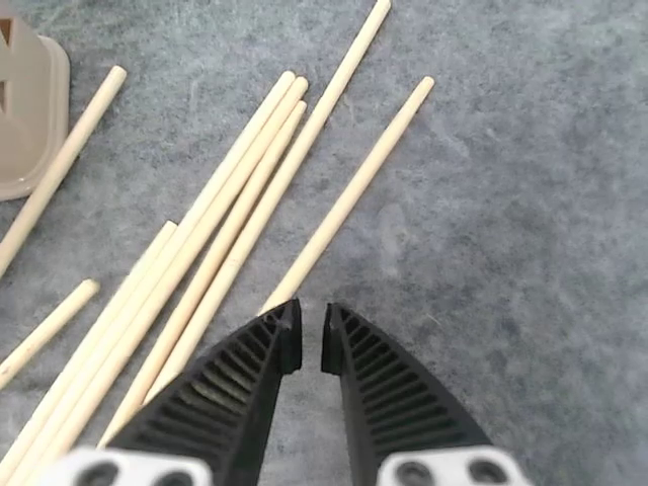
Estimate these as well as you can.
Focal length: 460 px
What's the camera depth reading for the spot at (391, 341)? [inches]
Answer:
Relative to the camera, the spot at (391, 341) sits at a depth of 4.4 inches.
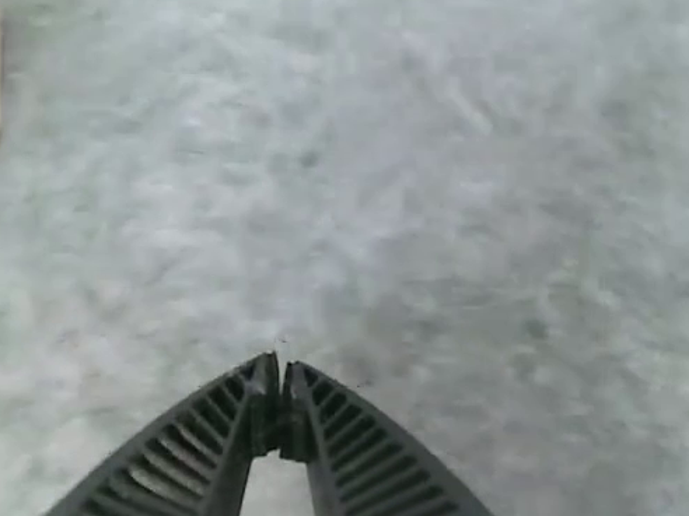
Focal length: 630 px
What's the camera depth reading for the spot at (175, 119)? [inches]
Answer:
Relative to the camera, the spot at (175, 119) sits at a depth of 7.3 inches.
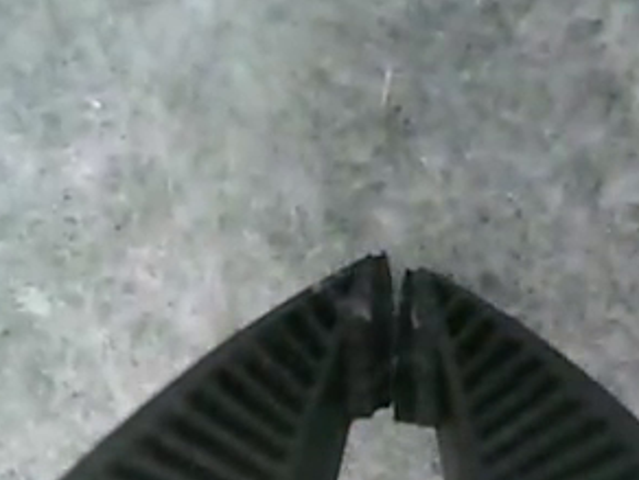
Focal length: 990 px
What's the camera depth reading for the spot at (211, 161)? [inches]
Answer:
Relative to the camera, the spot at (211, 161) sits at a depth of 5.2 inches.
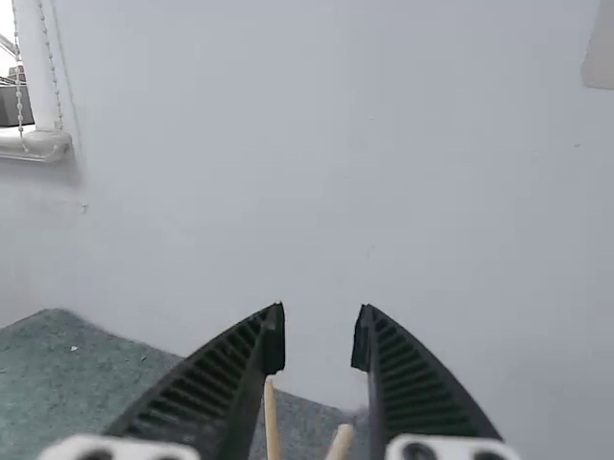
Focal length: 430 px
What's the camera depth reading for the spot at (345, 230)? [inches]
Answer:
Relative to the camera, the spot at (345, 230) sits at a depth of 17.8 inches.
